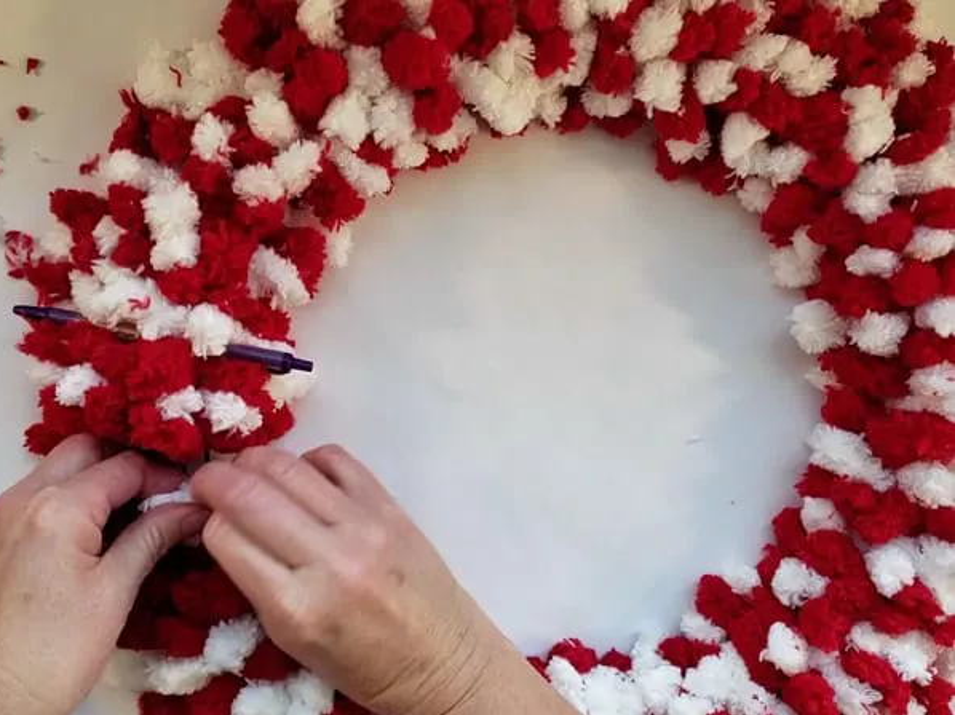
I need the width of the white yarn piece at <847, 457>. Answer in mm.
Probably around 20 mm.
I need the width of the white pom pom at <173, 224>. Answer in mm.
Probably around 23 mm.
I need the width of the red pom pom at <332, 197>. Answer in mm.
Probably around 25 mm.
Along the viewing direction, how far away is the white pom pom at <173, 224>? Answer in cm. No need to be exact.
The depth is 91 cm.
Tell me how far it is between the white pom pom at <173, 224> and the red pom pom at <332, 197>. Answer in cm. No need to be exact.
Around 8 cm, point to point.
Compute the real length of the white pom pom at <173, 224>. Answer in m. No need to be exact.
Somewhere around 0.04 m.
